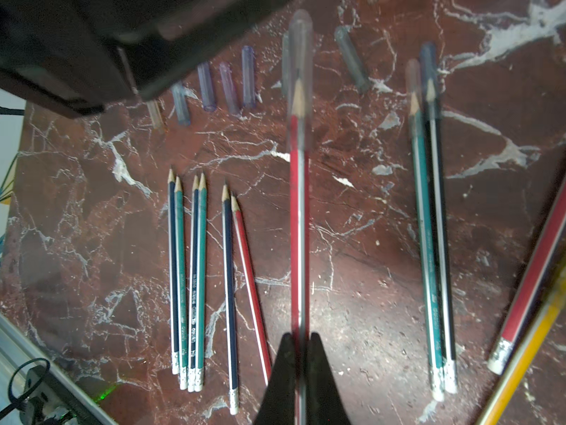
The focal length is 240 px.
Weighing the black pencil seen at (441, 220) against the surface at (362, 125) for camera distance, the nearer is the black pencil seen at (441, 220).
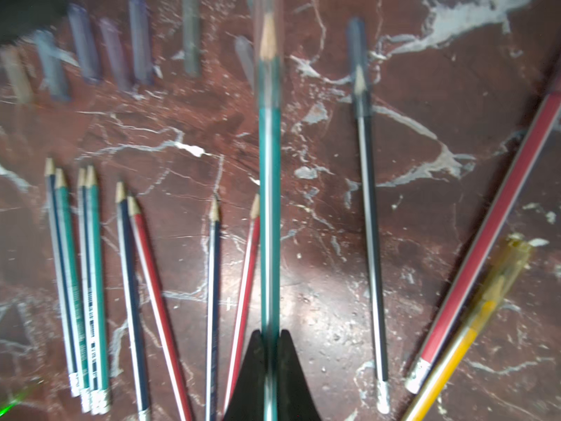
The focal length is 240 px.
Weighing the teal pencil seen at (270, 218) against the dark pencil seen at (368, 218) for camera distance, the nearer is the teal pencil.
